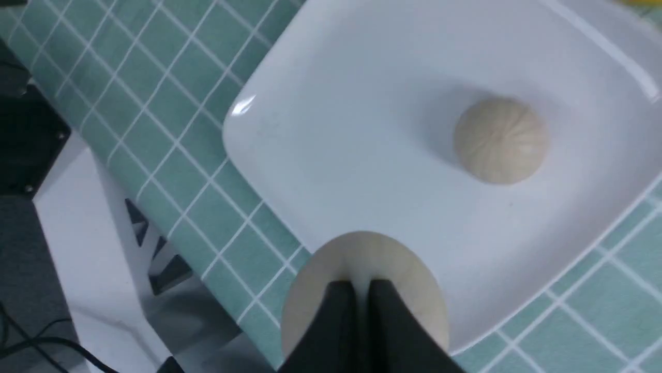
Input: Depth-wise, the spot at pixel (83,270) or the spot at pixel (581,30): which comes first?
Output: The nearer one is the spot at pixel (581,30).
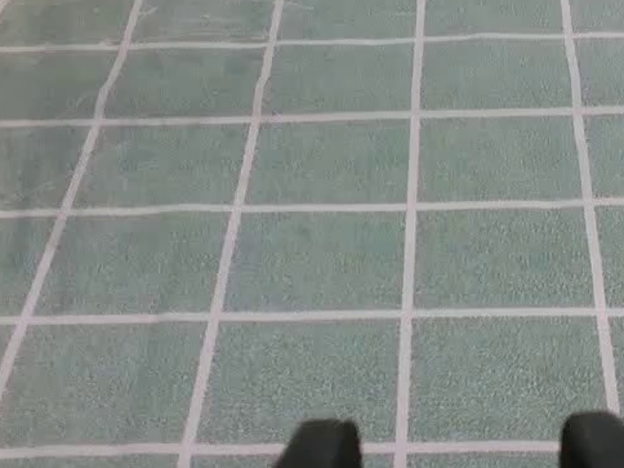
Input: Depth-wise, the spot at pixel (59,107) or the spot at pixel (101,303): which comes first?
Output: The nearer one is the spot at pixel (101,303).
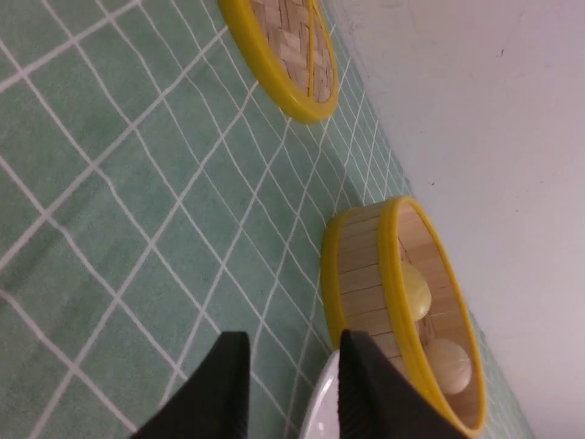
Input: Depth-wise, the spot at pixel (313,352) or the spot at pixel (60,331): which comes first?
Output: The nearer one is the spot at pixel (60,331).
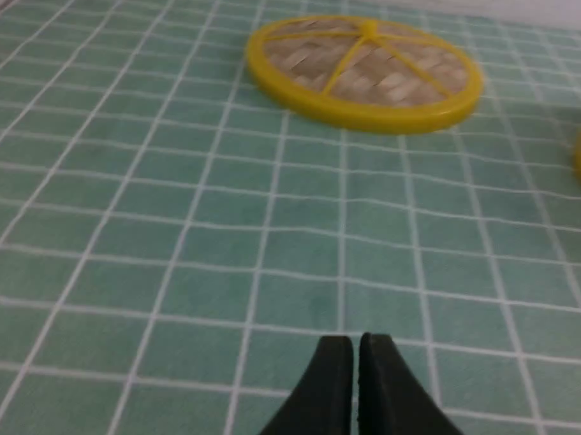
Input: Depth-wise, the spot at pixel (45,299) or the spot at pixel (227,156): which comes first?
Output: The nearer one is the spot at pixel (45,299).
